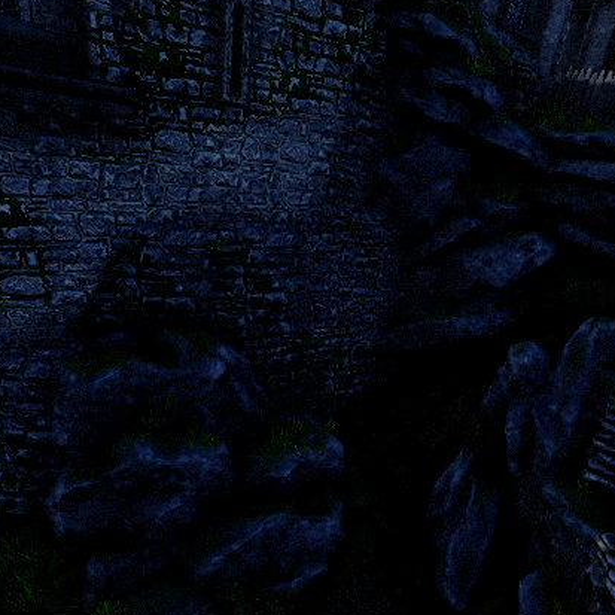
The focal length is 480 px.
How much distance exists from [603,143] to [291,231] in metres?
11.2

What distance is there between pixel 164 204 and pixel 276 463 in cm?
754

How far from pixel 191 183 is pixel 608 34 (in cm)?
2187

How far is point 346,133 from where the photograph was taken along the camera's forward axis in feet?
50.1

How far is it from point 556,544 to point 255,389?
9.54 meters

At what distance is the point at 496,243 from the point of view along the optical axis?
53.7 feet

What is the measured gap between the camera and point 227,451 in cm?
1233

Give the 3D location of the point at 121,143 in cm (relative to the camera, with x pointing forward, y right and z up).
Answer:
(1208, -424, 370)

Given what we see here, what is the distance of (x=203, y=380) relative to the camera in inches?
490

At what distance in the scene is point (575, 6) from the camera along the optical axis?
2687cm

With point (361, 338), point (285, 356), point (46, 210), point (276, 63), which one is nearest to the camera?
point (46, 210)

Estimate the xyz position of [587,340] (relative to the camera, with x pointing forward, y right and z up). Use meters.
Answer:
(13.86, 8.63, -1.03)

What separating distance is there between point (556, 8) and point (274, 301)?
14916 mm

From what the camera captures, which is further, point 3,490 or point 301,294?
point 301,294

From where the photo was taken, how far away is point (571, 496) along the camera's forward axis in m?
11.1

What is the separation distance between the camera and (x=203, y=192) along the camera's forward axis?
44.8ft

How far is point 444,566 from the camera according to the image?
1273 centimetres

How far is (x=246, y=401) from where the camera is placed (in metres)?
14.2

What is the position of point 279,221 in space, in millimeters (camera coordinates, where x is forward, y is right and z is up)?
(15170, -782, 2544)

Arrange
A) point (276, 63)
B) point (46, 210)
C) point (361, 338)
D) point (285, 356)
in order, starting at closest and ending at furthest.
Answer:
point (46, 210) < point (276, 63) < point (285, 356) < point (361, 338)

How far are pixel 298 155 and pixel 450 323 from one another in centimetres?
758

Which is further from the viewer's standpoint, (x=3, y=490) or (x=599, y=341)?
(x=599, y=341)

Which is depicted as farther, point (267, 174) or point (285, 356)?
point (285, 356)
